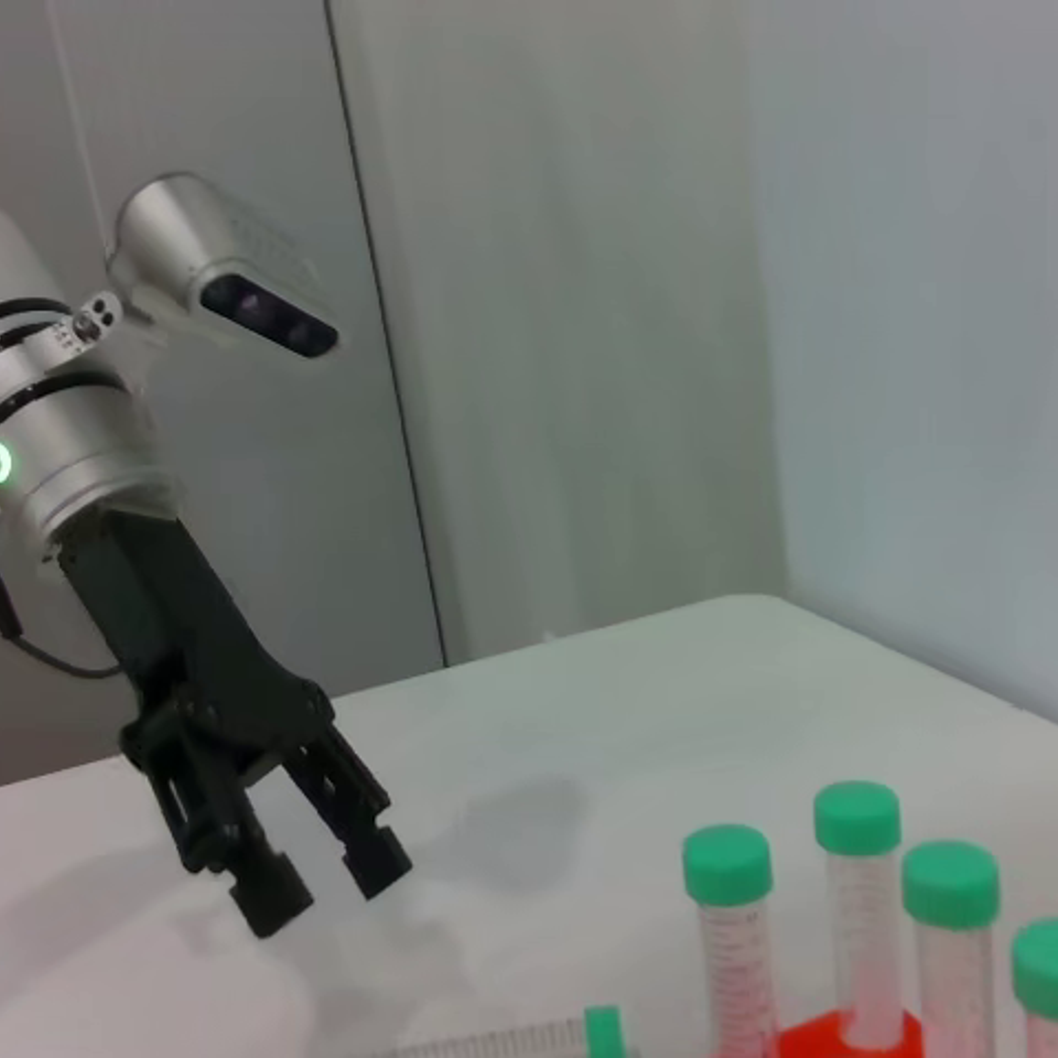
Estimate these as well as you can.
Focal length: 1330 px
After flipping this image so top swaps with bottom, is the round green screw cap located at (724, 858) on the right or left?
=> Right.
With 12 o'clock as straight ahead, which is closer to the direction of the round green screw cap located at (724, 858) for a viewer in front of the camera looking back at it: 9 o'clock or 3 o'clock?
=> 9 o'clock.
